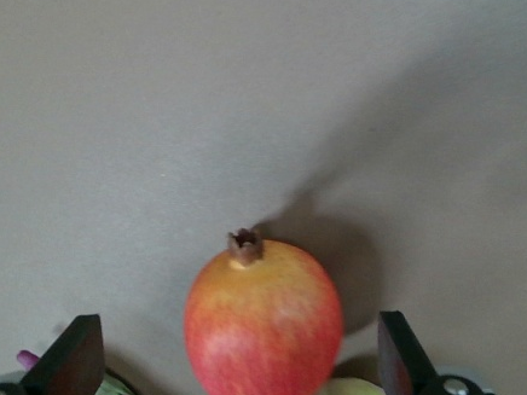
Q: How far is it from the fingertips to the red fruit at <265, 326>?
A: 2.3cm
